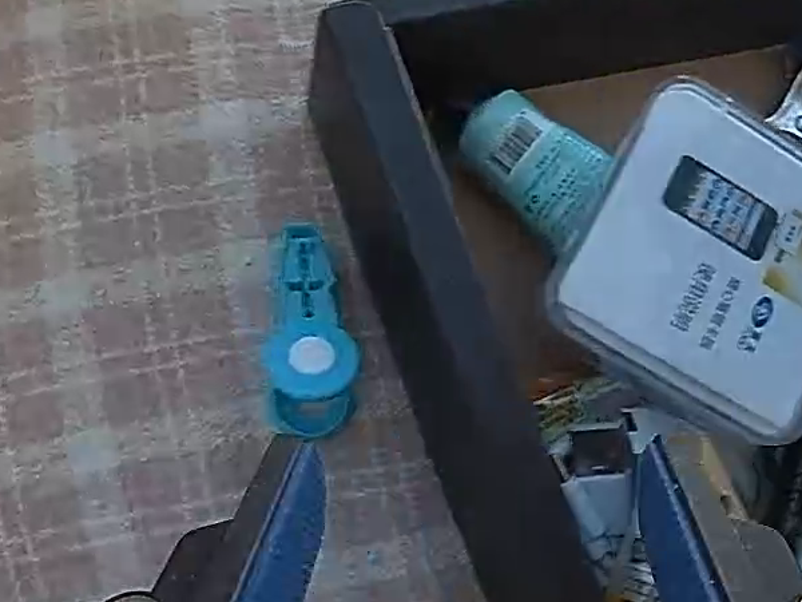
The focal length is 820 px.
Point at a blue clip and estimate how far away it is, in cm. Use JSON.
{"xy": [313, 367], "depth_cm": 17.4}
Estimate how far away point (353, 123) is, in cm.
18.4
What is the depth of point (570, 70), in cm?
22.7
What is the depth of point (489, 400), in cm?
16.2
